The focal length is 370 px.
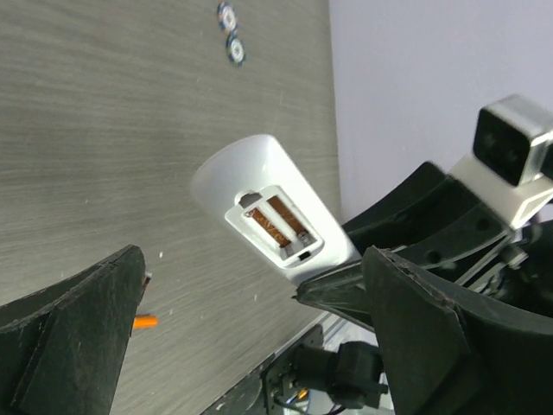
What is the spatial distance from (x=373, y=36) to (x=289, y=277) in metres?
0.722

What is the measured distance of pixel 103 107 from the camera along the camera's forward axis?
323 mm

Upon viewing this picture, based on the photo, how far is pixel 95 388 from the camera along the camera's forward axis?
0.101 metres

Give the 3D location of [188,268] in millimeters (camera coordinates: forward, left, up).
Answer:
(409, 97, -67)

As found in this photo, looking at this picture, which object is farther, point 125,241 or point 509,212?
point 125,241

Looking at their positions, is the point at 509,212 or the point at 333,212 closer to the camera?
the point at 509,212

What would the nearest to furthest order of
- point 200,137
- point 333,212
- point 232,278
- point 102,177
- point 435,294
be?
point 435,294 < point 102,177 < point 200,137 < point 232,278 < point 333,212

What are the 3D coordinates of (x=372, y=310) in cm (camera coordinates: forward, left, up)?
(14.2, -3.6, -3.9)

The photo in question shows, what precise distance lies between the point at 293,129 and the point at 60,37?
1.301 ft

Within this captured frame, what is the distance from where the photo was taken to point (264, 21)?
1.847ft

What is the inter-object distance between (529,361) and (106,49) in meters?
0.367

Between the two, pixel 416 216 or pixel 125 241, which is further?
pixel 125 241

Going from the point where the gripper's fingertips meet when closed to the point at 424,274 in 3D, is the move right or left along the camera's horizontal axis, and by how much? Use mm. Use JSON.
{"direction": "right", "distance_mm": 51}

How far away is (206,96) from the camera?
443mm

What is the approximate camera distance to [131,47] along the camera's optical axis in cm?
35.0

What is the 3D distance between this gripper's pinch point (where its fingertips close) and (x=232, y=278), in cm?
33.9

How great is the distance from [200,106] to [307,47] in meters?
0.344

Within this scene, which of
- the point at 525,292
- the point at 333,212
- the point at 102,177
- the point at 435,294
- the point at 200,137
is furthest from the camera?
the point at 333,212

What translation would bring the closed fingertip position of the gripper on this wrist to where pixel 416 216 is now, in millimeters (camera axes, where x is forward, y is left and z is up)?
(98, -99, 13)

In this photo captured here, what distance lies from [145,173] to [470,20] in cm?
66.6

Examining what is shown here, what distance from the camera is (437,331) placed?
0.091 meters

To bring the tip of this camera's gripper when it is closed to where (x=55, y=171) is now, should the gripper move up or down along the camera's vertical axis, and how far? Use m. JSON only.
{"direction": "up", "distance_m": 0.047}

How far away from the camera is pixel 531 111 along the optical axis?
0.217 m

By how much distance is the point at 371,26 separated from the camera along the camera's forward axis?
2.563ft

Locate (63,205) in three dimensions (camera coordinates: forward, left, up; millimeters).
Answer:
(289, 169, 2)

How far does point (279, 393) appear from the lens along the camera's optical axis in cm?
55.4
